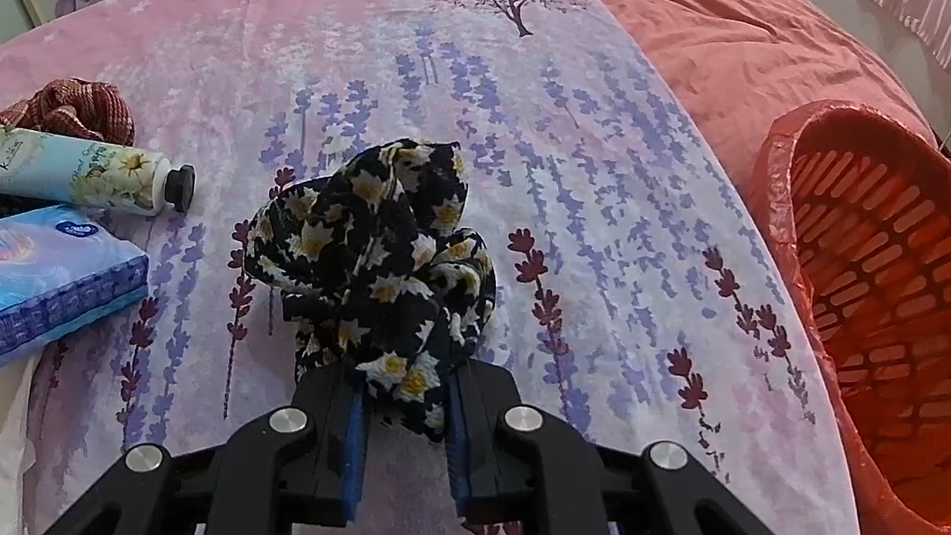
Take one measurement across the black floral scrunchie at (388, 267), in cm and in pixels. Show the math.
Physical span ≈ 6.0 cm
Edges: (340, 168), (414, 433)
Span in the image = √((414 − 340)² + (433 − 168)²) = 275 px
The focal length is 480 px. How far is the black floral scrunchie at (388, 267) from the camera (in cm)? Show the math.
Depth = focal length × physical span / span in the image = 480 × 6.0 / 275 = 10.5 cm
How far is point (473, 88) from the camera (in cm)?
19.9
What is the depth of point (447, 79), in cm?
20.5
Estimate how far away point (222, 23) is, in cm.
26.2
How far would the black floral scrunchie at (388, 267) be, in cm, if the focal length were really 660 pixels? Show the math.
Depth = focal length × physical span / span in the image = 660 × 6.0 / 275 = 14.4 cm
